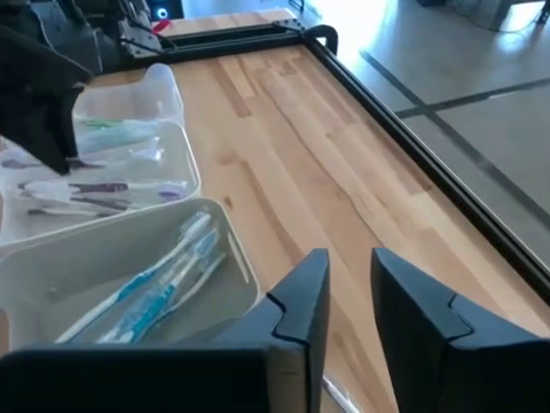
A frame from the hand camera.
Input: If I'm looking through this camera, how far away is the toothbrush at pixel [195, 224], in cm?
Output: 35.7cm
Input: Gripper needs to go left or right to reach the toothbrush at pixel [195, 224]?
Output: left
